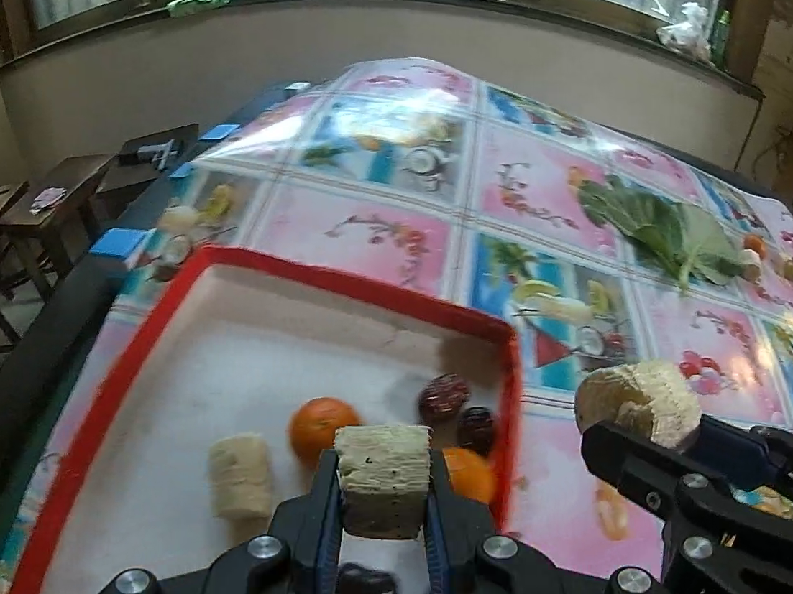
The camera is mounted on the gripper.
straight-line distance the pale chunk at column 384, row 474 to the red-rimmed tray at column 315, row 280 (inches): 6.6
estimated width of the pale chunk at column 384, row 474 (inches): 0.8
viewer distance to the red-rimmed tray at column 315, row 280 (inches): 9.9
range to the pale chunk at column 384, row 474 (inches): 4.1
